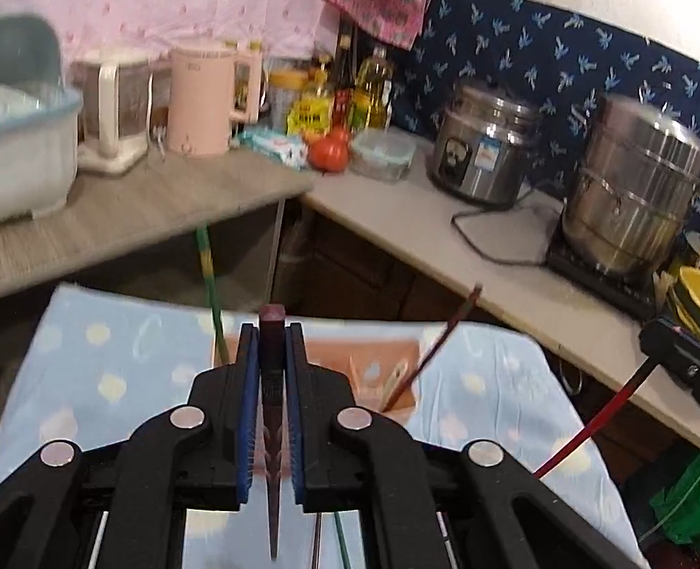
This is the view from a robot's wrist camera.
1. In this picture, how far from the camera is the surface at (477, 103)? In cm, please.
87.5 cm from the camera.
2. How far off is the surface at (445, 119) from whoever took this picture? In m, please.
Its depth is about 0.952 m.
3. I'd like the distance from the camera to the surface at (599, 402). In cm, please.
Around 72.3 cm.
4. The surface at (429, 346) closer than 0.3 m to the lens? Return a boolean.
False
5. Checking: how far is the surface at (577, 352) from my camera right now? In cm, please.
It's roughly 63.2 cm from the lens.
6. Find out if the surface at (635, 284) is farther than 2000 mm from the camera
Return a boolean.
False
